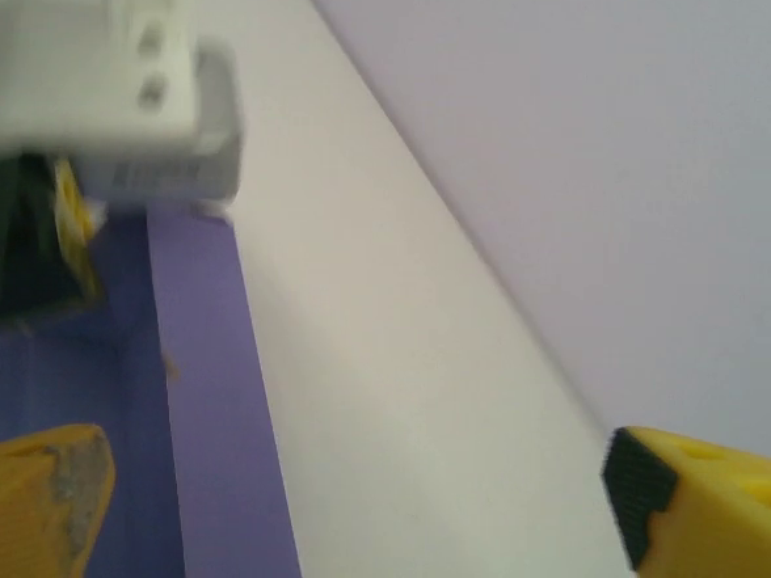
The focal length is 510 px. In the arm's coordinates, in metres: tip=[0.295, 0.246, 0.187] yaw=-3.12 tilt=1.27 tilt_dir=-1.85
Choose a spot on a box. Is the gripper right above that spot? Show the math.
Box: pixel (201, 382)
Where the gripper would land: (43, 573)
Offset right in the picture ≈ -0.001 m
Offset up in the picture ≈ 0.039 m
Picture right, in the arm's axes = (cos(yaw), sin(yaw)) = (cos(-3.12), sin(-3.12)) = (-1.000, -0.022)
Picture up, in the arm's axes = (-sin(yaw), cos(yaw)) = (0.022, -1.000)
Move = offset right · picture right + offset up · picture up = -0.001 · (-1.000, -0.022) + 0.039 · (0.022, -1.000) = (0.002, -0.039) m
New position = tip + move = (0.295, 0.246) + (0.002, -0.039) = (0.297, 0.207) m
Distance to move = √(0.002² + (-0.039)²) = 0.039 m
Lined up (within 0.02 m)? 0.039 ≥ 0.02, so no
